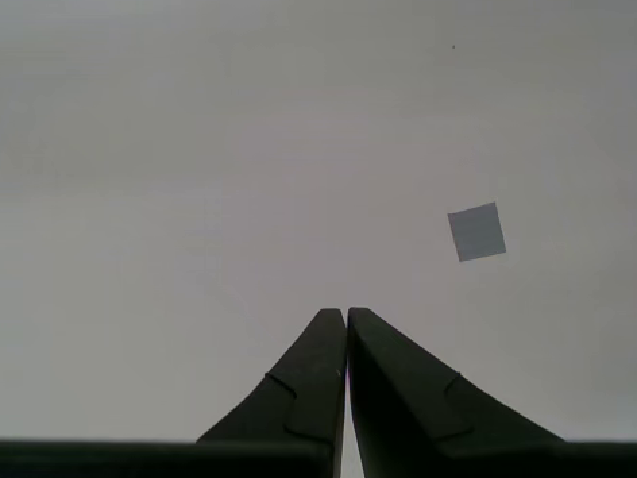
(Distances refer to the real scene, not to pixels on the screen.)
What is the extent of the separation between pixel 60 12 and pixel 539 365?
0.922 feet

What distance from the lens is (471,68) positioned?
0.253m

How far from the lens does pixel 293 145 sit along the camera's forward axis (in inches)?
9.79

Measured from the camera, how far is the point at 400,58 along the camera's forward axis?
0.253 metres

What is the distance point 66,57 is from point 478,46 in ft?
0.645

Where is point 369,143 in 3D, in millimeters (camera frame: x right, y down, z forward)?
(23, -44, 250)

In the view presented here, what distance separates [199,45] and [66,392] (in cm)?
17.4

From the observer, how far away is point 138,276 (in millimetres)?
242

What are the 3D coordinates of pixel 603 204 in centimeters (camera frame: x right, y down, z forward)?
(13.2, -1.6, 25.1)

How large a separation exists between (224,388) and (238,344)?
2.1 cm

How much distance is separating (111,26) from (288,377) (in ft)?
0.773

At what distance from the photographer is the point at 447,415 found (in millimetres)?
63

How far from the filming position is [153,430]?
23.6cm

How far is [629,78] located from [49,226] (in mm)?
282

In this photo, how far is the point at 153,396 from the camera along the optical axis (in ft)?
0.780

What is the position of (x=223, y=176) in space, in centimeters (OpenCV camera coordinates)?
(-4.5, -2.9, 24.7)

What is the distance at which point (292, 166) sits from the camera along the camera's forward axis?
0.248 m

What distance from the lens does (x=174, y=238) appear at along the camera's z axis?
244 mm
